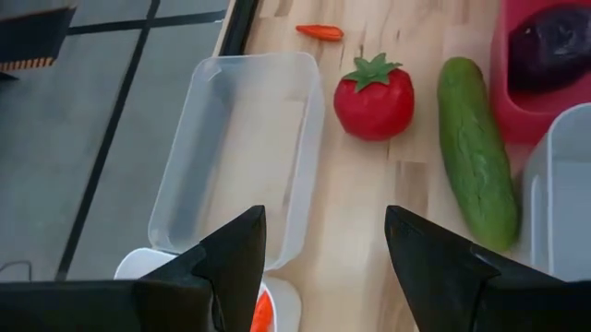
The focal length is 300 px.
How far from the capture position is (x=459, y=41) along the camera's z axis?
29.0cm

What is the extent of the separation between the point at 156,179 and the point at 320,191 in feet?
4.402

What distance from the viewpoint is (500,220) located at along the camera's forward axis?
205 millimetres

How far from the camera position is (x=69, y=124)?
176.8cm

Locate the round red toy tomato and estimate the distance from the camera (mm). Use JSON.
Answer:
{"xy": [373, 92], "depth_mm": 233}

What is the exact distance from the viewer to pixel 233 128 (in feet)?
1.115

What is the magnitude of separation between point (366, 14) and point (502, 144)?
0.680ft

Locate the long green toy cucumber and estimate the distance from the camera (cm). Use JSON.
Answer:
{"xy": [476, 152], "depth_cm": 21.7}

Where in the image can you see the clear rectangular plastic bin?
(235, 157)

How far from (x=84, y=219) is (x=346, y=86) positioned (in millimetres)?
1717

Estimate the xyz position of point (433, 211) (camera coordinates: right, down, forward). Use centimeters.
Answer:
(11.4, 3.6, 25.2)

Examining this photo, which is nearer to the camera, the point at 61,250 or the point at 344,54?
the point at 344,54

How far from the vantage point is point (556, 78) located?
0.217 metres

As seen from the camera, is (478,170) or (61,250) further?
(61,250)

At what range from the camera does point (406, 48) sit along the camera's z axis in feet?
1.001

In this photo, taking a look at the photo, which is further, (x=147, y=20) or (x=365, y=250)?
(x=147, y=20)

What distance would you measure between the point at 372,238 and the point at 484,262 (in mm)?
202

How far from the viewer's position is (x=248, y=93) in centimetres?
33.6

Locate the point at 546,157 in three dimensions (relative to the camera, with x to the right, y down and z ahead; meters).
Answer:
(0.145, -0.007, 0.174)

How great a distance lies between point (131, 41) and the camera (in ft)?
6.030
